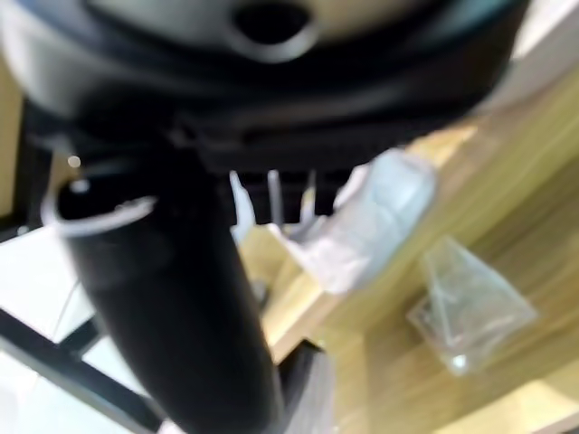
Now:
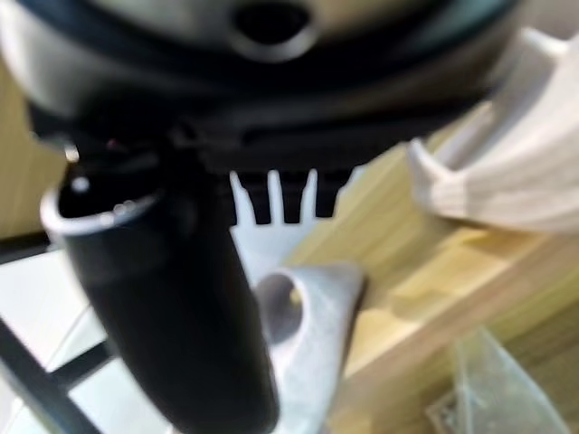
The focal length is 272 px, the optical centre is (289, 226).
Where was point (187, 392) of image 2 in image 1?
on the gripper
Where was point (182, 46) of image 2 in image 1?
on the gripper
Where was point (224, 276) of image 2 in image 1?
on the gripper
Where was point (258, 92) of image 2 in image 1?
on the gripper
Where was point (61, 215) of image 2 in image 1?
on the gripper
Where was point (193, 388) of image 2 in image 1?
on the gripper
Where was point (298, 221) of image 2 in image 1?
on the gripper
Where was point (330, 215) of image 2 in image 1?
on the gripper
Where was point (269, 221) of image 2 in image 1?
on the gripper
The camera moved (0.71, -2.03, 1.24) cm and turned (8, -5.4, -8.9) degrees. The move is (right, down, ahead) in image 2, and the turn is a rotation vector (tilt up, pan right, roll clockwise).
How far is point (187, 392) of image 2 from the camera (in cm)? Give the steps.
Same point in image 1: it moves with the camera, so can't triangulate
Depth by eye ≈ 6.1 cm
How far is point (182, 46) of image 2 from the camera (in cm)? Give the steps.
Same point in image 1: it moves with the camera, so can't triangulate
Depth by eye ≈ 4.0 cm
